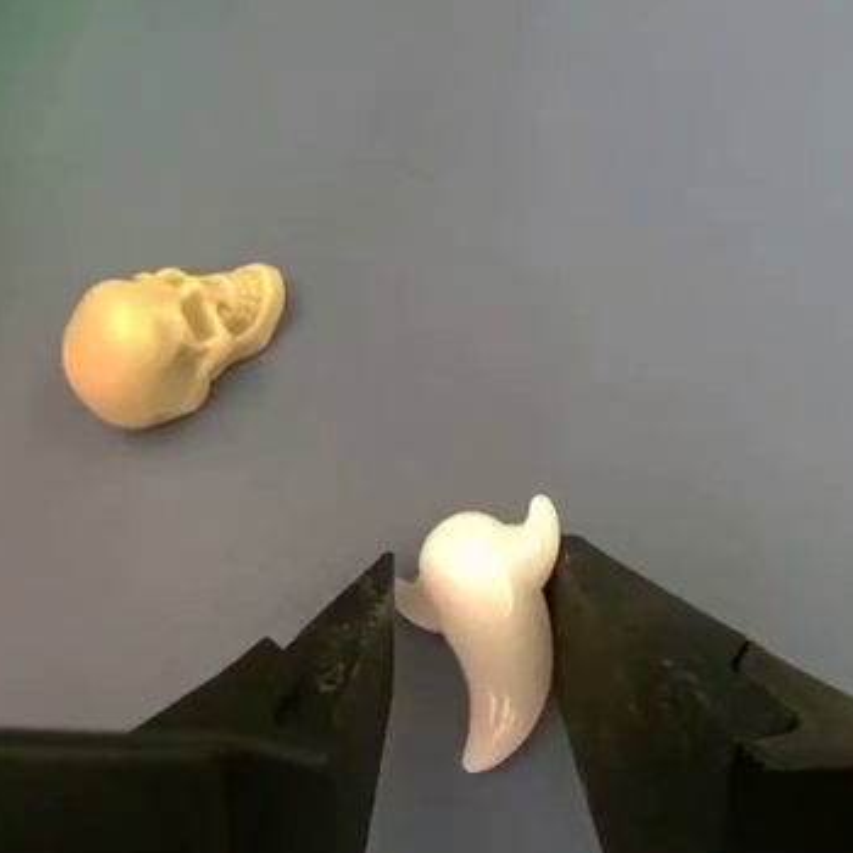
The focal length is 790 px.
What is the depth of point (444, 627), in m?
0.105
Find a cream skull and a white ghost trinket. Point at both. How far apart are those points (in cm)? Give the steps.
Cream skull: at (166, 325), depth ~ 11.3 cm
White ghost trinket: at (469, 598), depth ~ 10.0 cm
Gap in the image plane ~ 5.5 cm
Depth gap = 11.3 - 10.0 = 1.3 cm
Total distance = sqrt(gap in the image plane**2 + depth gap**2) = sqrt(5.5**2 + 1.3**2) = 5.7 cm
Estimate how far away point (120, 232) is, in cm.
14.5
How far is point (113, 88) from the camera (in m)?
0.157
